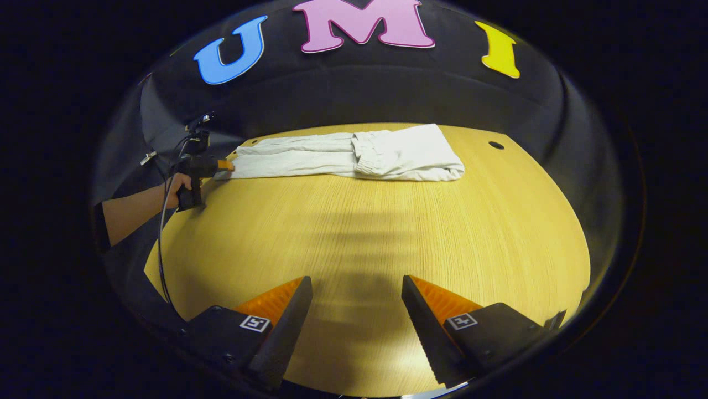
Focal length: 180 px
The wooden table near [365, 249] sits 9.2 inches from the camera.
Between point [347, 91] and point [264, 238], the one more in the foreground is point [264, 238].
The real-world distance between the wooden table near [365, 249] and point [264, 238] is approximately 6.5 inches.
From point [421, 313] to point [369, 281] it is 4.5 inches.
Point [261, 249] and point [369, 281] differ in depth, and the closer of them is point [369, 281].
